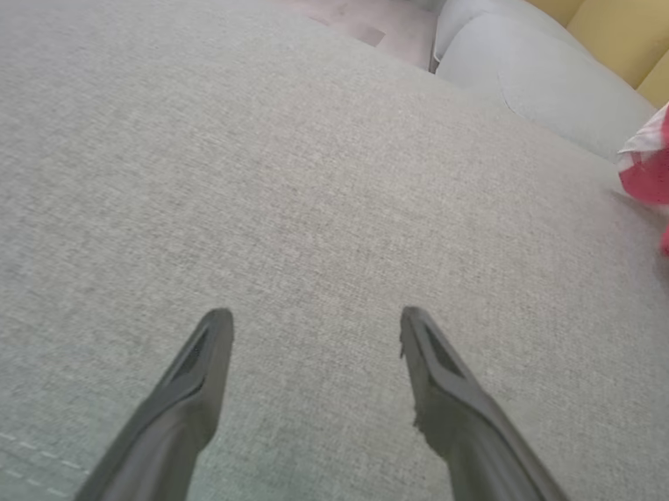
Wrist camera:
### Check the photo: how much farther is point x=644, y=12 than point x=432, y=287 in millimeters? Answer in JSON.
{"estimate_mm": 1467}

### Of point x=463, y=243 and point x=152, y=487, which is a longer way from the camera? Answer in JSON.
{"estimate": "point x=463, y=243"}

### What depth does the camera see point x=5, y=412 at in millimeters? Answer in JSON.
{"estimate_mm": 108}

